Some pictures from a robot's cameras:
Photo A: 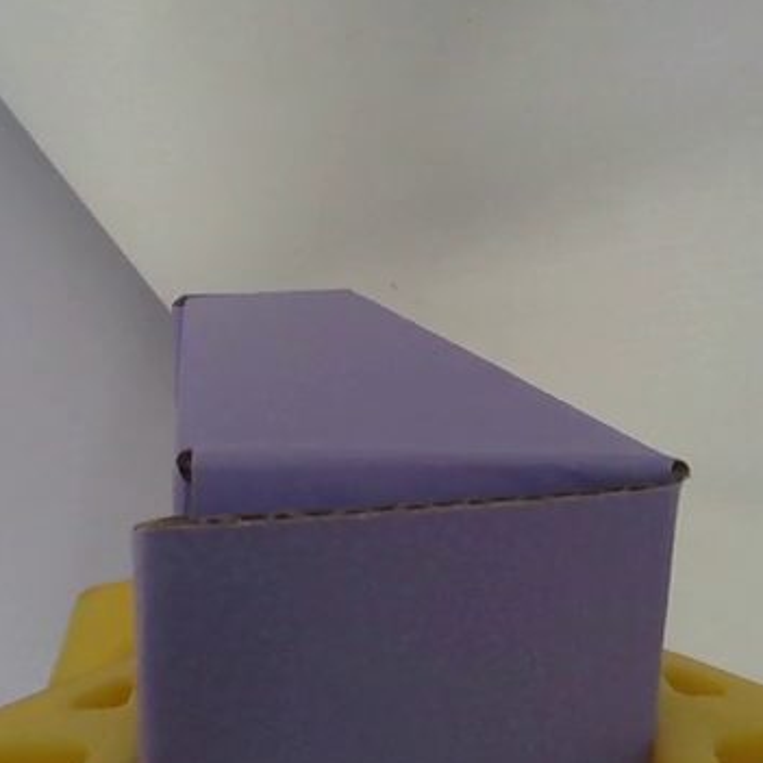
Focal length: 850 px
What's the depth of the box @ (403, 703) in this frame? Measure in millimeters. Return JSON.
{"answer_mm": 63}
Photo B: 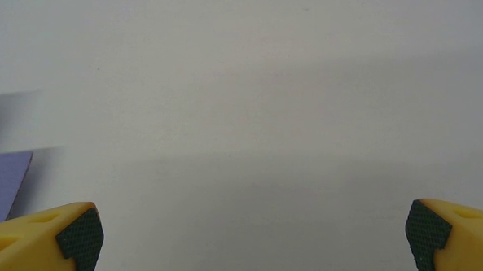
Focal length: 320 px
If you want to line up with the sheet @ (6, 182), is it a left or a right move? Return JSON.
{"answer": "left"}
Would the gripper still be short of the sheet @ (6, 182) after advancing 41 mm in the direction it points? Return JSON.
{"answer": true}
